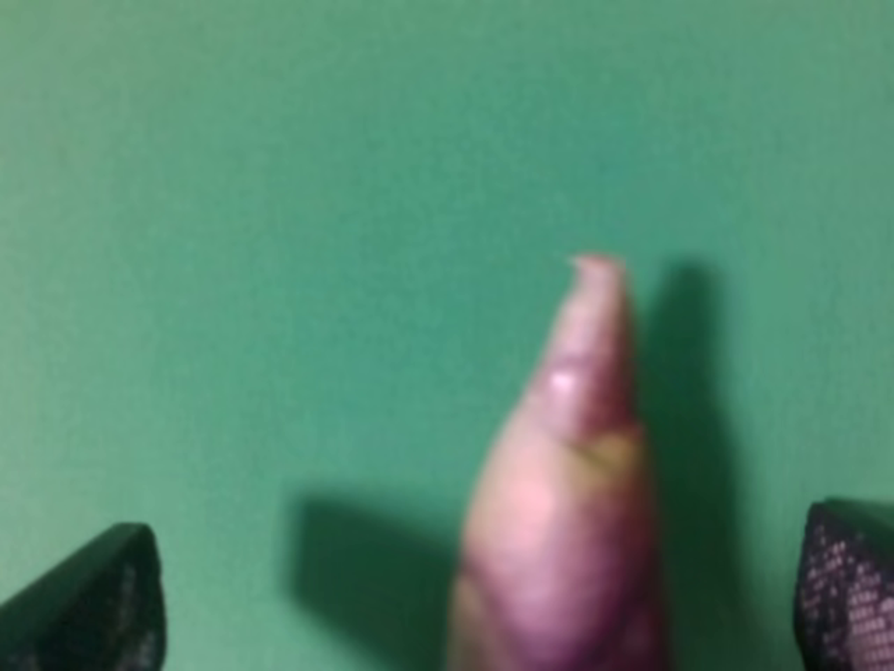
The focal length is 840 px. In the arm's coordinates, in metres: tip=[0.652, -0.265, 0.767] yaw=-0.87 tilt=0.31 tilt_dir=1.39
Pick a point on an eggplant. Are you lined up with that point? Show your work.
Eggplant: at (566, 503)
Going straight down, the gripper lands at: (482, 546)
Error right in the picture ~ 0.013 m
Error up in the picture ~ 0.011 m
Picture right, in the arm's axes = (cos(yaw), sin(yaw)) = (cos(-0.87), sin(-0.87)) = (0.645, -0.764)
Picture up, in the arm's axes = (-sin(yaw), cos(yaw)) = (0.764, 0.645)
Move = error right * picture right + error up * picture up = 0.013 * (0.645, -0.764) + 0.011 * (0.764, 0.645) = (0.017, -0.003) m
New position = tip + move = (0.652, -0.265) + (0.017, -0.003) = (0.669, -0.268) m
Length of the move = sqrt(0.017**2 + (-0.003)**2) = 0.017 m
Lined up (within 0.02 m)? 0.017 < 0.02, so yes
